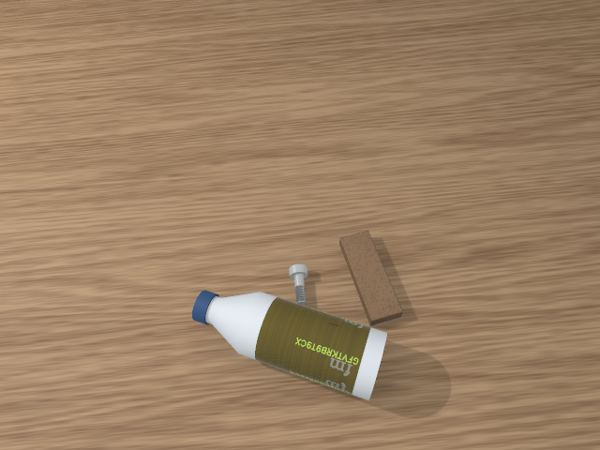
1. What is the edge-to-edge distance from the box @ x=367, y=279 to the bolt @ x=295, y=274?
Roughly 4.2 cm
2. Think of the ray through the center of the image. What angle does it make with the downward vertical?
Roughly 31°
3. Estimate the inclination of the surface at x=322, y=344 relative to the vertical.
Roughly 78°
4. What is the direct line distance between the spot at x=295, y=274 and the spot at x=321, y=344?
Roughly 10.0 cm
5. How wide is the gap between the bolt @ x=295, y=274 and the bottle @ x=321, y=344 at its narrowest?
Roughly 1.3 cm
